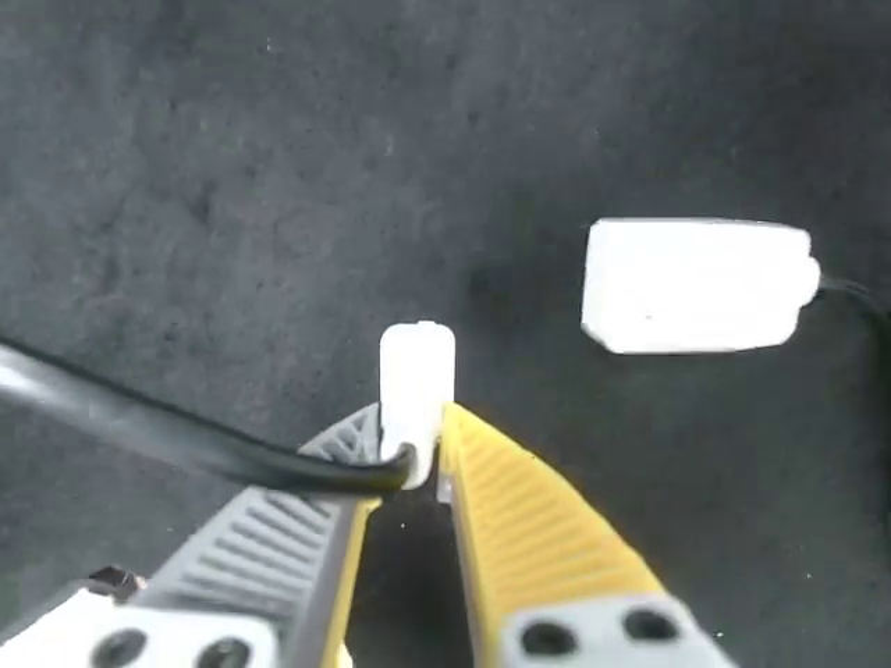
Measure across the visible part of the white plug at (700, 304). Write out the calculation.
True size ≈ 3.2 cm
Endpoints: (700, 219), (700, 351)
Apparent size = 351 − 219 = 132 px
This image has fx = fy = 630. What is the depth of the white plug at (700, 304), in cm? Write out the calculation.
Depth = focal length × true size ÷ apparent size = 630 × 3.2 ÷ 132 = 15.3 cm
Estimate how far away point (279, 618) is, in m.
0.077
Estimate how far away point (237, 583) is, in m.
0.082
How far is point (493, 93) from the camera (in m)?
0.151
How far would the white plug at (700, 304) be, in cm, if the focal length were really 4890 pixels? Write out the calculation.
Depth = focal length × true size ÷ apparent size = 4890 × 3.2 ÷ 132 = 118.5 cm
